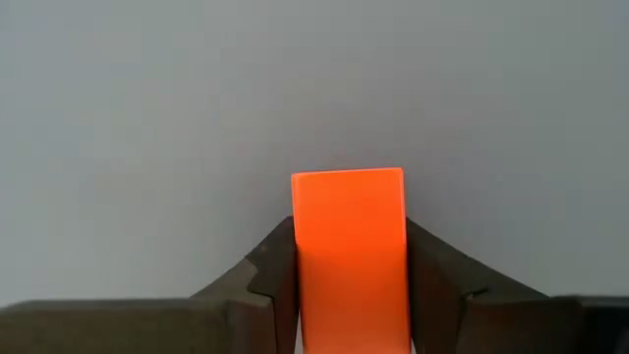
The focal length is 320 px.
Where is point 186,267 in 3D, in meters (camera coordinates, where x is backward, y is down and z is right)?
(-0.118, 0.033, -0.049)

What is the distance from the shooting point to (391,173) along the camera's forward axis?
84 millimetres

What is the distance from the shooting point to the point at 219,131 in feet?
0.381

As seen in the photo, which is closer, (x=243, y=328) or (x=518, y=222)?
(x=243, y=328)

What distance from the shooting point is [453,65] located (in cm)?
11.2

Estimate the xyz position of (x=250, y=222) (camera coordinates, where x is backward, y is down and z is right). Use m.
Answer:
(-0.116, 0.016, -0.024)

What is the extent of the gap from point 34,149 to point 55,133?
1.0cm

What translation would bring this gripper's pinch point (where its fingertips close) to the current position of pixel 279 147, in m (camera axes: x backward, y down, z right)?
(-0.006, -0.031, -0.024)

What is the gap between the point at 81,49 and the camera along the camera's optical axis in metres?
0.117

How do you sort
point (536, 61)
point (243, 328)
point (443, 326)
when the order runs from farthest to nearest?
1. point (536, 61)
2. point (443, 326)
3. point (243, 328)

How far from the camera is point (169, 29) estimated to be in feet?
0.380

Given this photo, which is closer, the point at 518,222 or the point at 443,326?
the point at 443,326

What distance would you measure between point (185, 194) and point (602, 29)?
159 mm

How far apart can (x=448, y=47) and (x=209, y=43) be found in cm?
8.6

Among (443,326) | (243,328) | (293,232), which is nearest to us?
(243,328)

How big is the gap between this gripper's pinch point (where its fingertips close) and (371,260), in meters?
0.026

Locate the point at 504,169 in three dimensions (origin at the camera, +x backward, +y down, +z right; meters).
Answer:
(-0.112, -0.004, 0.066)

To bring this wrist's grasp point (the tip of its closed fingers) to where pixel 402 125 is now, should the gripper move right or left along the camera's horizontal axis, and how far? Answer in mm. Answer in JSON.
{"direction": "right", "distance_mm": 20}

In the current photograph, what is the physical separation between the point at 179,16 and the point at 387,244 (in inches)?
4.26

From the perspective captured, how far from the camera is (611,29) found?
109 mm

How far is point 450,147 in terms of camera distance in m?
0.113

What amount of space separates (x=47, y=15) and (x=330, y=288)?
14.2 cm

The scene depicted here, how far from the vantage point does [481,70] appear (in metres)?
0.111

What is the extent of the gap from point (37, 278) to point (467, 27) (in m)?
0.185

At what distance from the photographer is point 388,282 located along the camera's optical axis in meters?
0.083

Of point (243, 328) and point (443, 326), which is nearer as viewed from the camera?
point (243, 328)

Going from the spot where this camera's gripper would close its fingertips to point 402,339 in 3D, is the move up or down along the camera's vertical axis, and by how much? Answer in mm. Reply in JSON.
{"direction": "down", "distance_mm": 23}
